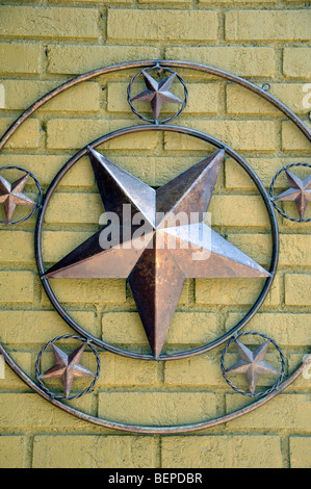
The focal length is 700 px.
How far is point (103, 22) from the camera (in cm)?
124.7
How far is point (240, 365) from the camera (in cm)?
117.6
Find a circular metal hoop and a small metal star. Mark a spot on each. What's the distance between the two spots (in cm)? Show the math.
Circular metal hoop: at (200, 137), depth ≈ 121.4 cm
Small metal star: at (67, 367), depth ≈ 117.1 cm
Difference across the image ≈ 44.8 cm
Depth difference = 121.4 - 117.1 = 4.3 cm
Straight-line distance = sqrt(difference across the image^2 + depth difference^2) = sqrt(44.8^2 + 4.3^2) = 45.0 cm
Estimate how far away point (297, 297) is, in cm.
121.5
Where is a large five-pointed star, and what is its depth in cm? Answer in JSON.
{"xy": [158, 243], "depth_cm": 116.0}
